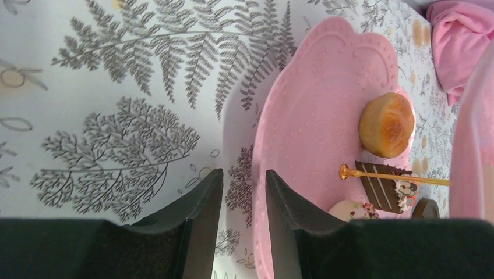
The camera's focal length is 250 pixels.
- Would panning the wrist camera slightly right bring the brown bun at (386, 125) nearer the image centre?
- yes
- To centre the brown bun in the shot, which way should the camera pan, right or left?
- right
